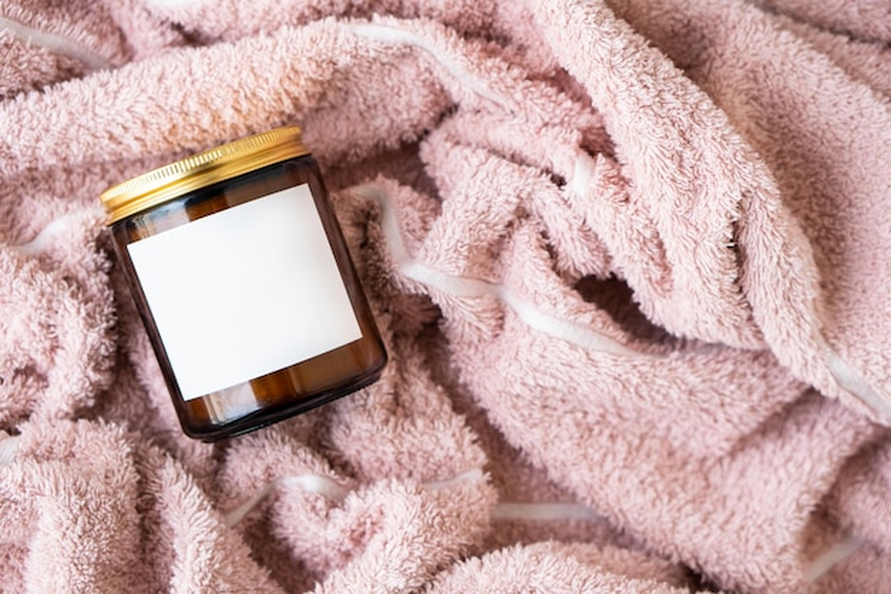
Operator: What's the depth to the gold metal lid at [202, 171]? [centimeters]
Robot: 47.9 cm, roughly.
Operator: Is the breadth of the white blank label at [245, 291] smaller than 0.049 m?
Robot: Nope.
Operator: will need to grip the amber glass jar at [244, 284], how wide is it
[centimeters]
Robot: 7.1 cm wide.
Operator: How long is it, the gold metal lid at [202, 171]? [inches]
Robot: Roughly 2.7 in at its longest.
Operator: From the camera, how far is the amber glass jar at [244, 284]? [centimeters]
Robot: Roughly 48.1 cm from the viewpoint.
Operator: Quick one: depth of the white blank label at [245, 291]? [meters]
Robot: 0.481 m from the camera.
